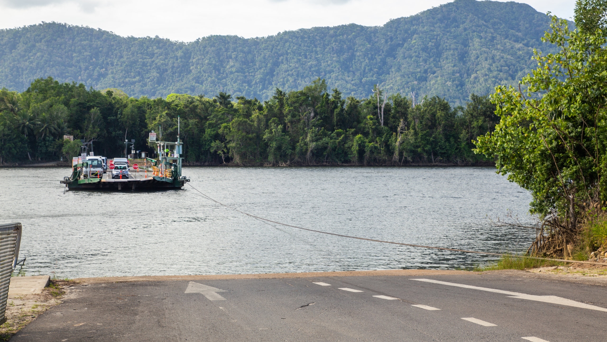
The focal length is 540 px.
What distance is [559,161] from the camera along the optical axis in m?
17.6

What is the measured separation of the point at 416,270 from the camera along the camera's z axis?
14.6 m

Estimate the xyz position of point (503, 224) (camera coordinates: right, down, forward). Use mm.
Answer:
(7922, 2130, 21391)

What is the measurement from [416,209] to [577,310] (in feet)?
119

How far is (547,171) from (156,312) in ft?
47.2

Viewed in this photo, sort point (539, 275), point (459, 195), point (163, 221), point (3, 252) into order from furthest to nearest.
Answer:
point (459, 195), point (163, 221), point (539, 275), point (3, 252)

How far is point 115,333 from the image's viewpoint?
6566 mm

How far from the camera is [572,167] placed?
17.0 meters

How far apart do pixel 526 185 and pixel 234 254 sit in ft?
39.6

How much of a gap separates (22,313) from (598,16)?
2355cm

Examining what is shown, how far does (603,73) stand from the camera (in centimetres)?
1569

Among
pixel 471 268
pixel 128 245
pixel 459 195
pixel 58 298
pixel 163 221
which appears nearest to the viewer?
pixel 58 298

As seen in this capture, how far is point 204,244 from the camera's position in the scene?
2603 centimetres

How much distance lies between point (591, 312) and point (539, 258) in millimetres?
8752

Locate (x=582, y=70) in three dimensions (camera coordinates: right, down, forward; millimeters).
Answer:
(8678, -3106, 16766)

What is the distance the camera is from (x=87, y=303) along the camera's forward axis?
8477 mm

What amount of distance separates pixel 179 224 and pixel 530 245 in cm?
2073

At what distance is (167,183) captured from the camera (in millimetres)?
63781

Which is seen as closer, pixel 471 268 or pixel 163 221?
pixel 471 268

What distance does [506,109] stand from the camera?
706 inches

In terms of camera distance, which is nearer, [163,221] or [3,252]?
[3,252]

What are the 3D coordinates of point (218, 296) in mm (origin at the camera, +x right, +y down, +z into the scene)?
(-1471, 2164, 9281)

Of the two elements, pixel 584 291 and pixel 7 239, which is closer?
pixel 7 239
